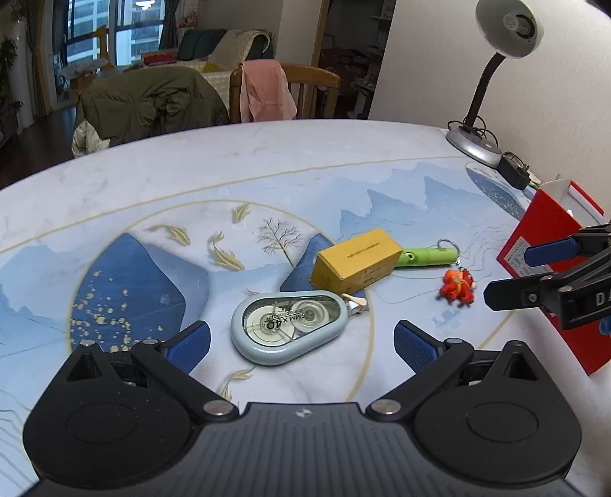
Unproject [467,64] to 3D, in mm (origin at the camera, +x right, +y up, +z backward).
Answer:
(557, 643, -681)

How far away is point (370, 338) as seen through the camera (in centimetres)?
20.4

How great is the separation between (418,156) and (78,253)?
53.8 centimetres

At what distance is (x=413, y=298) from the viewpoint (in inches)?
9.35

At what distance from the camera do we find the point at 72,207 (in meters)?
0.256

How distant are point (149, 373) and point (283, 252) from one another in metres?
0.189

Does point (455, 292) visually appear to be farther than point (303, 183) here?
No

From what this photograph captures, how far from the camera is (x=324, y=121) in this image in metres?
0.525

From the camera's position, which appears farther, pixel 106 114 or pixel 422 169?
pixel 106 114

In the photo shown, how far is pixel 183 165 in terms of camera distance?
339 millimetres

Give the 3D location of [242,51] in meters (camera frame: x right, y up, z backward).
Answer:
(-0.404, 1.380, -1.556)

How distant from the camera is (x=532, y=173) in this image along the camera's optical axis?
59.0cm

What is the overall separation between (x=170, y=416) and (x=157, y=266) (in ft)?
0.636

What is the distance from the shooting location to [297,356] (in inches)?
7.04

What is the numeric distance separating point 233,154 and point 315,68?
0.842 meters

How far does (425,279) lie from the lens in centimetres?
25.5

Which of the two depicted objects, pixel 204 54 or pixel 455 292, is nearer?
pixel 455 292

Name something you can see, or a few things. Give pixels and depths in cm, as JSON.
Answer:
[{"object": "correction tape dispenser", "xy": [288, 329], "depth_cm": 18.5}, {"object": "green tube", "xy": [428, 257], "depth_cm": 25.5}, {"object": "table", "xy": [153, 168], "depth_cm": 32.7}, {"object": "yellow carton", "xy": [355, 260], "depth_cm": 21.4}]
